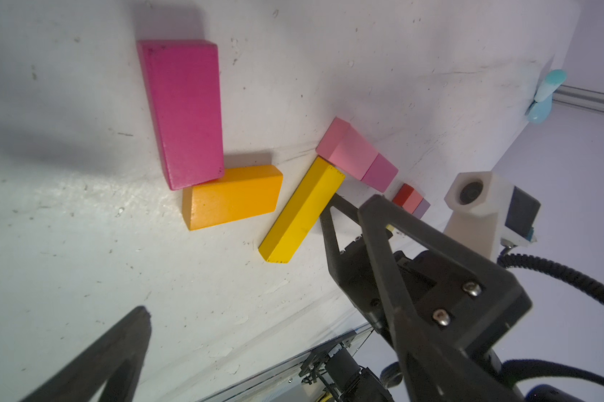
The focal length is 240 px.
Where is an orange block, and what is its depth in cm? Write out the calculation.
Location: (233, 195)
Edges: (181, 206), (282, 182)
Apparent size = √((282 - 181)² + (206 - 182)²) = 104 px
Actual size ≈ 6.3 cm
Distance from the camera = focal length · actual size / apparent size = 240 · 6.3 / 104 = 14.5 cm
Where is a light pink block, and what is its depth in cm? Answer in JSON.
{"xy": [345, 148], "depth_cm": 18.4}
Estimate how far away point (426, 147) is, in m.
0.31
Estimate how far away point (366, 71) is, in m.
0.18
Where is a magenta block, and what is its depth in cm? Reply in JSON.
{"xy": [184, 112], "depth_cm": 10.4}
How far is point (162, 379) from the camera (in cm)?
22.4
